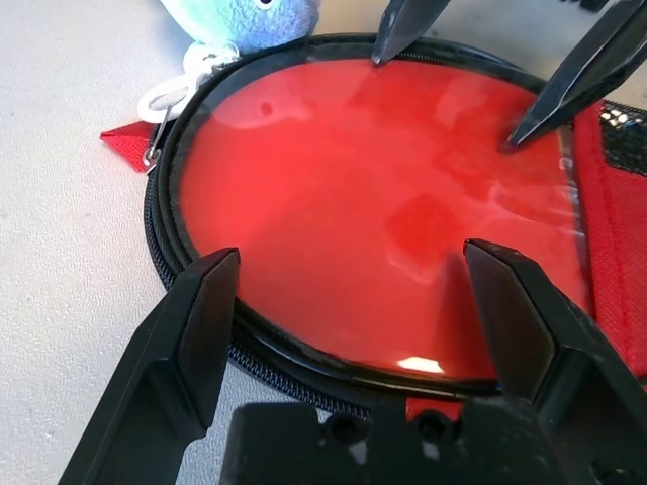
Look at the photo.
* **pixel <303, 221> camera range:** 14 cm.
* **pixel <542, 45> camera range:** 24 cm.
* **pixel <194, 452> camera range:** 12 cm.
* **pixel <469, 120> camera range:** 18 cm.
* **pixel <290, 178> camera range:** 16 cm.
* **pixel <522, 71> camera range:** 19 cm.
